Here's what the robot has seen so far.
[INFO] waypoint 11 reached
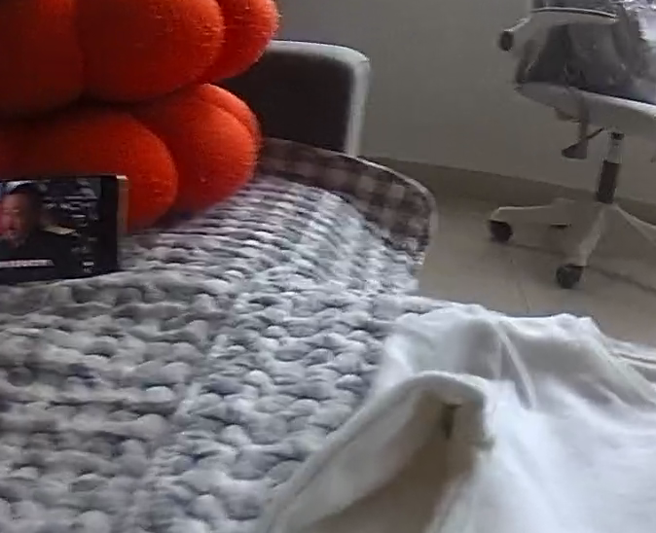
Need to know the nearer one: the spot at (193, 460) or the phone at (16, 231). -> The spot at (193, 460).
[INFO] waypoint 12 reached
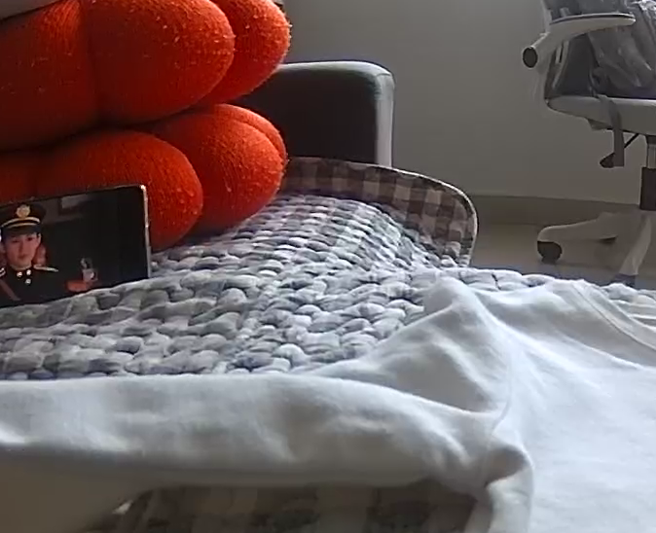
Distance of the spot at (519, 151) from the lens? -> Approximately 88.8 inches.
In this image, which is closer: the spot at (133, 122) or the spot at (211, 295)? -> The spot at (211, 295).
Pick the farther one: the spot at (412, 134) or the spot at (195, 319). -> The spot at (412, 134).
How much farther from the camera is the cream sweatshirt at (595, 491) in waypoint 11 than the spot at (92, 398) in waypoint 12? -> 3.5 inches.
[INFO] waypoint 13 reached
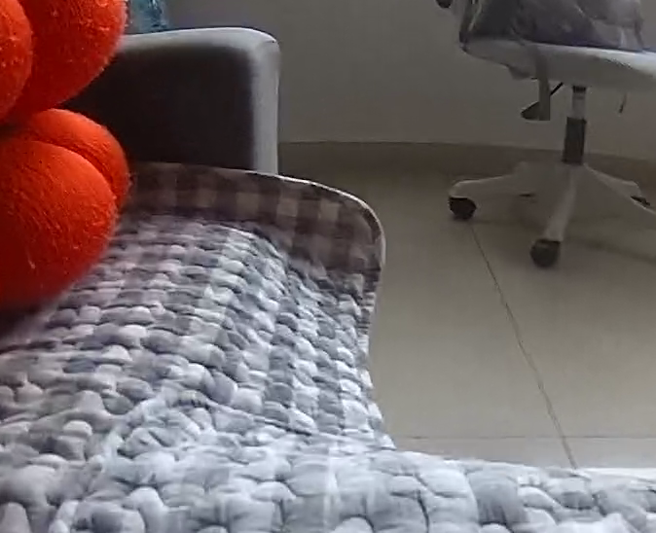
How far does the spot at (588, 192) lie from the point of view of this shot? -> Approximately 65.9 inches.
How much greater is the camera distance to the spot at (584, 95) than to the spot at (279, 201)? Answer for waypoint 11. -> Approximately 35.6 inches.
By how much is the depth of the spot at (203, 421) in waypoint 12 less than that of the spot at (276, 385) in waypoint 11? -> 6.1 inches.
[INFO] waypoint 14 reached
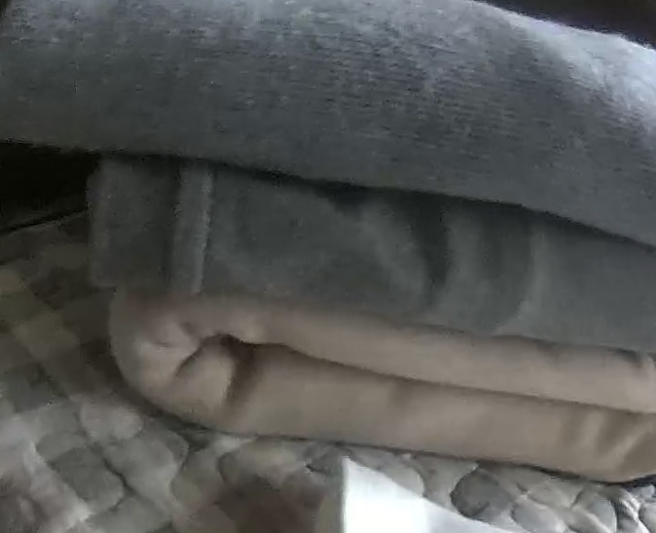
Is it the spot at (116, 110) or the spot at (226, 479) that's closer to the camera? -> The spot at (116, 110).
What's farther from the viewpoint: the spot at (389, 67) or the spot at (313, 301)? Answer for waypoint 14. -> The spot at (313, 301).
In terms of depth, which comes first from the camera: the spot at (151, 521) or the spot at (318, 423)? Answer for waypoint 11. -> The spot at (151, 521).
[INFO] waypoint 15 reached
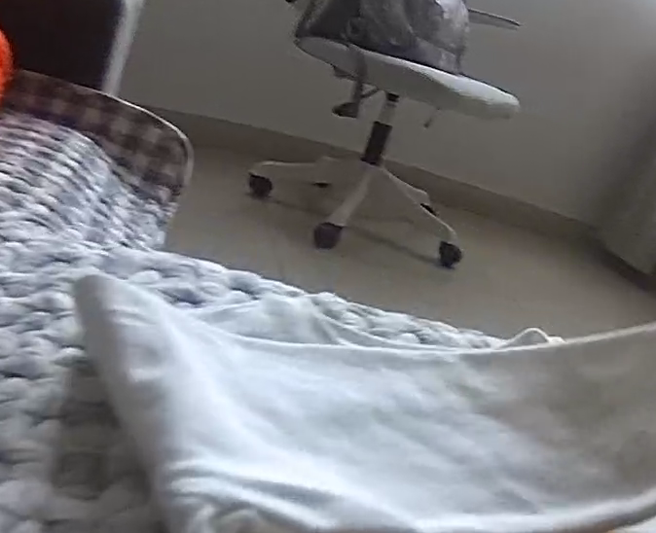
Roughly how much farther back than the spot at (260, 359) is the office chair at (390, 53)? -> Approximately 56.6 inches.
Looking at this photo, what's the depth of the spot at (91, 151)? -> Approximately 25.9 inches.
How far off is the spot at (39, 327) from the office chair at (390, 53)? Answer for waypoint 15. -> Approximately 60.2 inches.
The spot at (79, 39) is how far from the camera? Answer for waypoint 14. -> Approximately 5.2 inches.
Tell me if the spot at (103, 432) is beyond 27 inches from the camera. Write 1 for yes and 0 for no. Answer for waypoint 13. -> 0
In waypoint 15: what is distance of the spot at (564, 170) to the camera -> Approximately 99.0 inches.
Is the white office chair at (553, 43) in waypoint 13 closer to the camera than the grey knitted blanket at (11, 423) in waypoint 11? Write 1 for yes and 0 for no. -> 0
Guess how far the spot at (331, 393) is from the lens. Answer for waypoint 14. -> Approximately 7.9 inches.
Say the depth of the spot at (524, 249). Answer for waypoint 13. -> Approximately 62.7 inches.
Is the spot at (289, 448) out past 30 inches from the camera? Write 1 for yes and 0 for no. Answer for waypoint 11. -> 0
